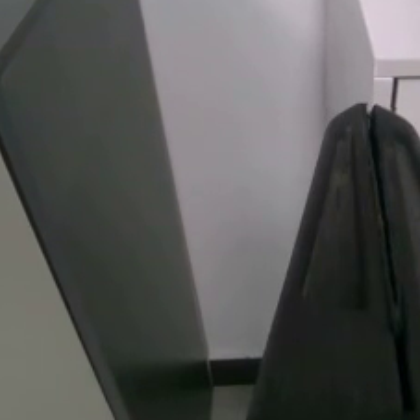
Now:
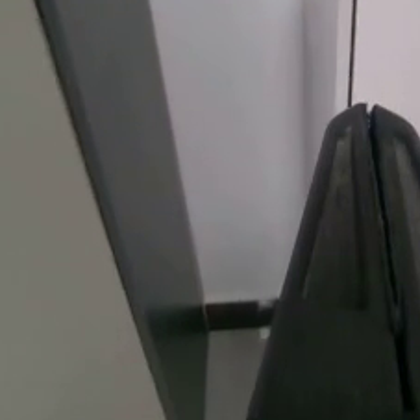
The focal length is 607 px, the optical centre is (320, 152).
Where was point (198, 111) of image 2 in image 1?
[205, 164]
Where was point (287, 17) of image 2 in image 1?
[306, 66]
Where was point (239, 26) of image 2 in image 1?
[251, 75]
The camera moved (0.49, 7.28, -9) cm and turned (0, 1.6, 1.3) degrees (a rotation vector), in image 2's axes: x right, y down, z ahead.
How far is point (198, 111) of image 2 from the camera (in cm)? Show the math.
Match in image 1: (205, 164)
Lens distortion: small
Corrected for the turn = (205, 164) rotated by (0, -1.6, -1.3) degrees = (188, 167)
Parallax in y = 167 - 111 = 56 px
Pixels from centre = 167 - 152 = 15 px
Depth = (focal length · move down - pixels from centre · move ahead) / parallax = (607 · 7.28 - 15 · (-9)) / 56 = (4418.96 - (-135)) / 56 = 4553.96 / 56 = 81.3 cm
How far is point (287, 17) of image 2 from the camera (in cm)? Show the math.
Match in image 1: (306, 66)
Lens distortion: small
Corrected for the turn = (306, 66) rotated by (0, -1.6, -1.3) degrees = (287, 66)
Parallax in y = 66 - 17 = 49 px
Pixels from centre = 66 - 152 = -86 px
Depth = (focal length · move down - pixels from centre · move ahead) / parallax = (607 · 7.28 - (-86) · (-9)) / 49 = (4418.96 - 774) / 49 = 3644.96 / 49 = 74.4 cm
